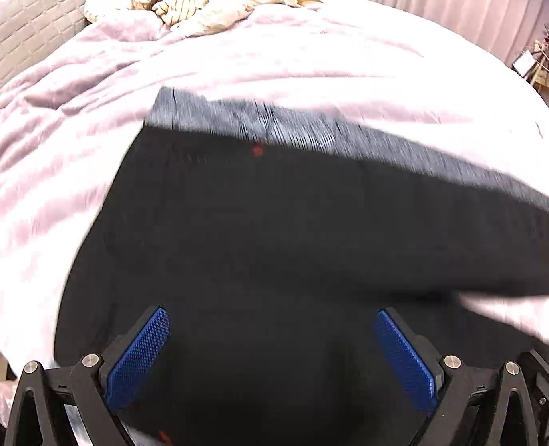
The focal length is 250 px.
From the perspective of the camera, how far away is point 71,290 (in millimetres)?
139

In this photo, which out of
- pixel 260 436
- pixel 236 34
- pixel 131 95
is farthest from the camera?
pixel 236 34

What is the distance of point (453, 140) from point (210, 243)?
12.49 inches

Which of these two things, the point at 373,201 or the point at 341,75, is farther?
the point at 341,75

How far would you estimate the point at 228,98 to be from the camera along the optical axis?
270 mm

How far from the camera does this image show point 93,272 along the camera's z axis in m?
0.15

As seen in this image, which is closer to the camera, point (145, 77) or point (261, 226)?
point (261, 226)

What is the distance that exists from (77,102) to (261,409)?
521 millimetres

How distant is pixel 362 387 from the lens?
4.74 inches

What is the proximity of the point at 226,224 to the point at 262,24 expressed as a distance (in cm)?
61.2

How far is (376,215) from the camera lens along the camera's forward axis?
18.6 centimetres

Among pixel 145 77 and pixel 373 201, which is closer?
pixel 373 201

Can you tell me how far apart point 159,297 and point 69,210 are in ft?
0.53

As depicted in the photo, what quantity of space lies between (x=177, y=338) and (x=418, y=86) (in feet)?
1.43

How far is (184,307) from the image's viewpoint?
0.474ft

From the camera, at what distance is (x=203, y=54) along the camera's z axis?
1.197 feet

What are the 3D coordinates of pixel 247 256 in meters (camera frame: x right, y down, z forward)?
(-0.018, 0.022, 0.164)

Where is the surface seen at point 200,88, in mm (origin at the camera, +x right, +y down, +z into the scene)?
(-93, -174, 275)

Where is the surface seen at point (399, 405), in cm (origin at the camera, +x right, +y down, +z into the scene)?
(8.1, 11.5, 11.1)

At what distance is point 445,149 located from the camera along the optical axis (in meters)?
0.24

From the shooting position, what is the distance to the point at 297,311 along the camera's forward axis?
14.8 centimetres

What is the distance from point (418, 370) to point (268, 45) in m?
0.50

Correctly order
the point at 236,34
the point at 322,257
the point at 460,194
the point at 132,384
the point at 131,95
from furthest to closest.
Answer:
the point at 236,34 > the point at 131,95 > the point at 460,194 > the point at 322,257 > the point at 132,384
